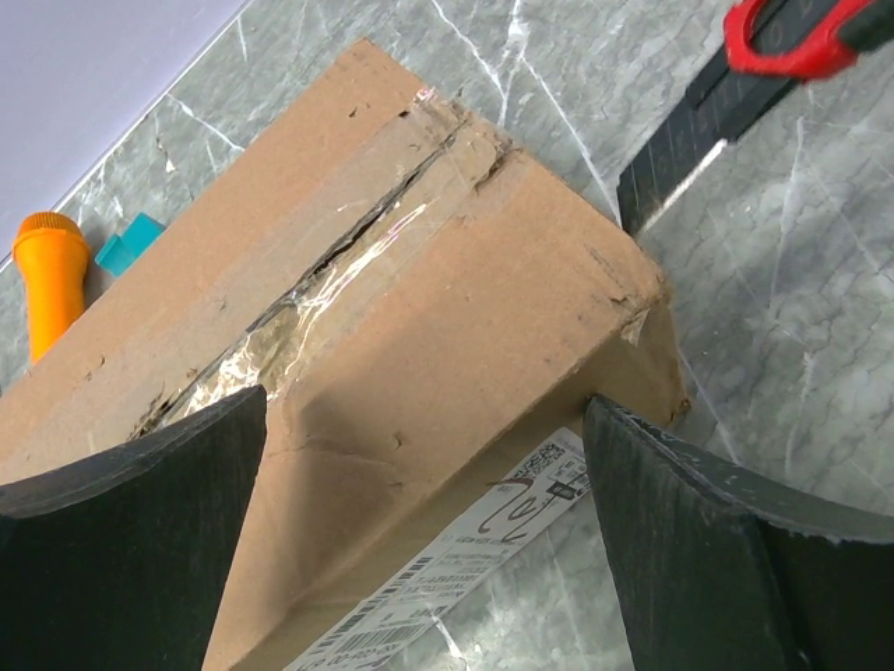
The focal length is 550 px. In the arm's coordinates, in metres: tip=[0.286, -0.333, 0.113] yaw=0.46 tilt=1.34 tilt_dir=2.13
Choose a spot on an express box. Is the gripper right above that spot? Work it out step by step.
Express box: at (419, 322)
Where the gripper would land: (423, 404)
Offset right in the image ≈ 0.003 m
Offset up in the image ≈ 0.020 m
Image right, in the arm's axes = (cos(yaw), sin(yaw)) = (cos(0.46), sin(0.46)) = (0.896, 0.444)
Image up, in the arm's axes = (-sin(yaw), cos(yaw)) = (-0.444, 0.896)
Move = offset right · image right + offset up · image up = 0.003 · (0.896, 0.444) + 0.020 · (-0.444, 0.896) = (-0.006, 0.019) m
Target = tip + move = (0.286, -0.333) + (-0.006, 0.019) = (0.280, -0.314) m
Length of the move = √((-0.006)² + 0.019²) = 0.01992 m
Lined up (within 0.02 m)? 0.01992 < 0.02, so yes
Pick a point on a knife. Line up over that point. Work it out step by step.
Knife: at (755, 84)
Where the gripper would land: (423, 404)
Offset right in the image ≈ 0.091 m
Offset up in the image ≈ 0.052 m
Image right, in the arm's axes = (cos(yaw), sin(yaw)) = (cos(0.46), sin(0.46)) = (0.896, 0.444)
Image up, in the arm's axes = (-sin(yaw), cos(yaw)) = (-0.444, 0.896)
Move = offset right · image right + offset up · image up = 0.091 · (0.896, 0.444) + 0.052 · (-0.444, 0.896) = (0.058, 0.087) m
Target = tip + move = (0.286, -0.333) + (0.058, 0.087) = (0.344, -0.246) m
Length of the move = √(0.058² + 0.087²) = 0.105 m
Lined up already (within 0.02 m)? 0.105 ≥ 0.02, so no
